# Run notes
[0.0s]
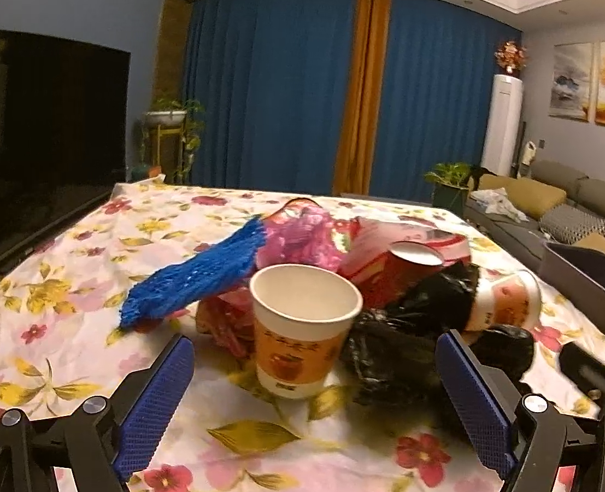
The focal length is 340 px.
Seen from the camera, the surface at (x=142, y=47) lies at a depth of 190.7 cm.
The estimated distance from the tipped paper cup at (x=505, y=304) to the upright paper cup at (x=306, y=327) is 22.0 cm.
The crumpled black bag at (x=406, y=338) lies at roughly 20.7 cm from the camera.
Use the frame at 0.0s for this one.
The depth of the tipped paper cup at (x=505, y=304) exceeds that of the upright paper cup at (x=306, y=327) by 9.6 cm.
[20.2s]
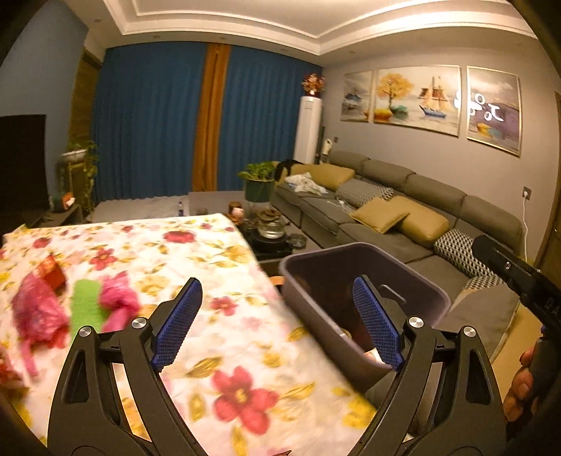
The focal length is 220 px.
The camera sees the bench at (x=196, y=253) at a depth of 39.9 cm.
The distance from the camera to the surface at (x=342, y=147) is 290.5 cm.
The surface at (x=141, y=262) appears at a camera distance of 33.5 cm.
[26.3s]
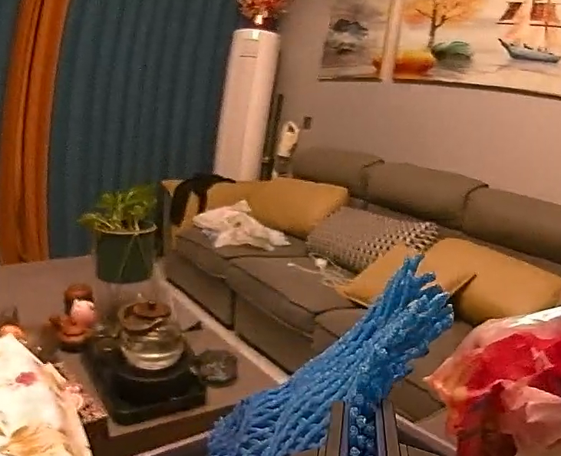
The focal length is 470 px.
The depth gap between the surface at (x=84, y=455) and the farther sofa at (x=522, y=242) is 140.9 cm.
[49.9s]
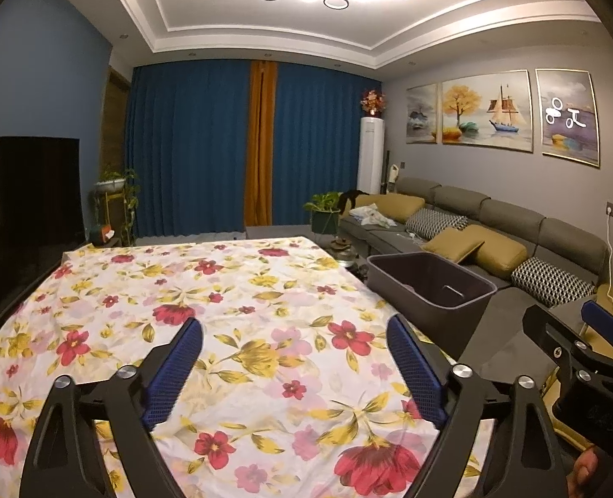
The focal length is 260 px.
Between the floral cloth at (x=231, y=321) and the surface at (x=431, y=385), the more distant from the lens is the floral cloth at (x=231, y=321).
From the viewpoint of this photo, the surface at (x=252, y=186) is 324.0 cm away.
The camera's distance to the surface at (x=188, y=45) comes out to 204.8 cm.
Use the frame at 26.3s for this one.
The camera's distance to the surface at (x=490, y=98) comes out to 208.4 cm.
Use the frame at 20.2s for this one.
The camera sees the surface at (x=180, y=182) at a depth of 286.6 cm.
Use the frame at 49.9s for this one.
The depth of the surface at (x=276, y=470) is 15.9 cm.
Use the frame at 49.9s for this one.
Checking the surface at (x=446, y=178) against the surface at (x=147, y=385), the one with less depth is the surface at (x=147, y=385).
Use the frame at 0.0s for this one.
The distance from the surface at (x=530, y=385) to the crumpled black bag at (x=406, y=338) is 15.4 cm.
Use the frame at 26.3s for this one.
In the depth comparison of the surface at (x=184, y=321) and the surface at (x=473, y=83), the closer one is the surface at (x=184, y=321).
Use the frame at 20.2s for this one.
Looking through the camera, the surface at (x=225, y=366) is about 19.2 cm away.
